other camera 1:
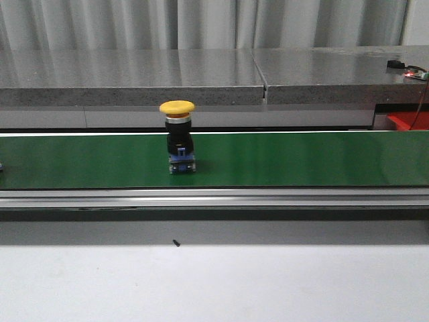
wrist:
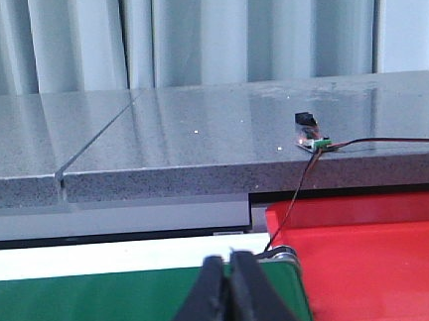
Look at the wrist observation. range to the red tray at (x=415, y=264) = 51 centimeters
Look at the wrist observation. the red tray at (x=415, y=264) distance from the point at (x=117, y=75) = 86 centimeters
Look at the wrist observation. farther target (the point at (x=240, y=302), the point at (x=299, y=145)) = the point at (x=299, y=145)
